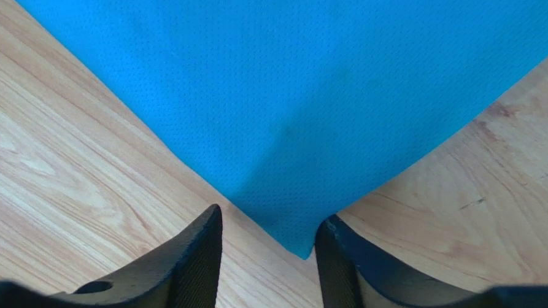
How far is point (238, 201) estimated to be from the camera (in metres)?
0.142

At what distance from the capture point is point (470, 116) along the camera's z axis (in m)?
0.123

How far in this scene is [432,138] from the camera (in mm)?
126

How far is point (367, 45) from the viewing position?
0.121 metres

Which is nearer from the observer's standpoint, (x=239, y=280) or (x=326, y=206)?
(x=326, y=206)

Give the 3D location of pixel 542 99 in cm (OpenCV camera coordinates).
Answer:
(8.3, -1.7, 12.3)

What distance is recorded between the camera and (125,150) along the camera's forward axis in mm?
159

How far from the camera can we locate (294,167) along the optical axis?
0.444 feet

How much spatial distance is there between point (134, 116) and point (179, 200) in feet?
0.124

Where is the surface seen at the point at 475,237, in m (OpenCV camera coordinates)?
(0.073, 0.030, 0.142)

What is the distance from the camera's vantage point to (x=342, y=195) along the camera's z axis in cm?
13.6

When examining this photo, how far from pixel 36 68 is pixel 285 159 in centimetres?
10.5

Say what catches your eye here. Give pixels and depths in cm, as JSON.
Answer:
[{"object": "teal shirt", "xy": [299, 66], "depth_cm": 12.6}]

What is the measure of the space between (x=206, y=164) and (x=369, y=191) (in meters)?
0.058

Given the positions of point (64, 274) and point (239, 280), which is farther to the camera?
point (64, 274)

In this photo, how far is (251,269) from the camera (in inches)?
6.55

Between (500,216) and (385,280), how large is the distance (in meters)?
0.082

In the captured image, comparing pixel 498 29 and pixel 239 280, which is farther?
pixel 239 280
